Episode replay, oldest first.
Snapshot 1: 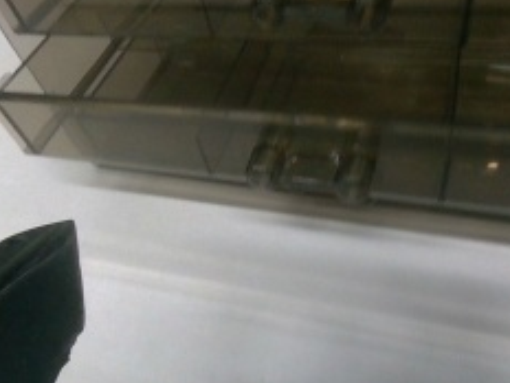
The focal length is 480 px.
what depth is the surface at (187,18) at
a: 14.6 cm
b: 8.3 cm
a: 14.6 cm
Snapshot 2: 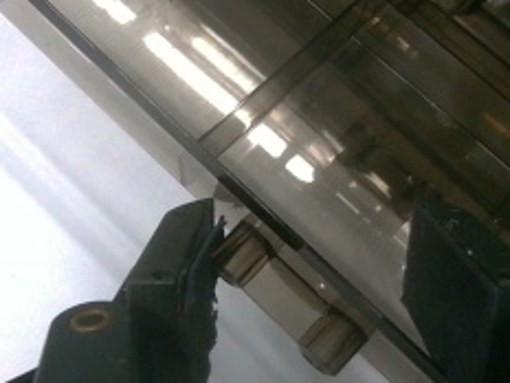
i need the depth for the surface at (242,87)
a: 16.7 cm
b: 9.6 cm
a: 16.7 cm
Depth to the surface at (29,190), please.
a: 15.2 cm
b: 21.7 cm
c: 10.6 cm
a: 15.2 cm
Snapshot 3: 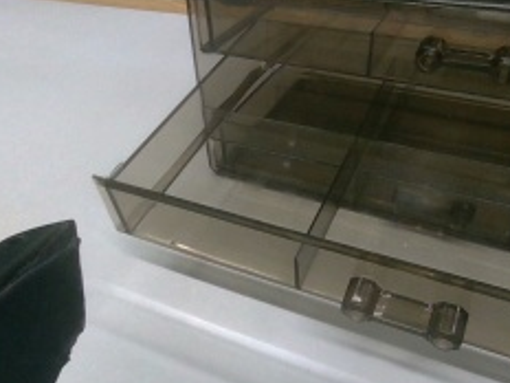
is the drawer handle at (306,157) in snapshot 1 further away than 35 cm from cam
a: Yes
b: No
b: No
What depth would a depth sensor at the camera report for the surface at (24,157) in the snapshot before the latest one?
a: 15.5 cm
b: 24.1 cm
a: 15.5 cm
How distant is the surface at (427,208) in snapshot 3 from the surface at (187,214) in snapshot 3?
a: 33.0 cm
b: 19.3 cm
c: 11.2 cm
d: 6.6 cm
c: 11.2 cm
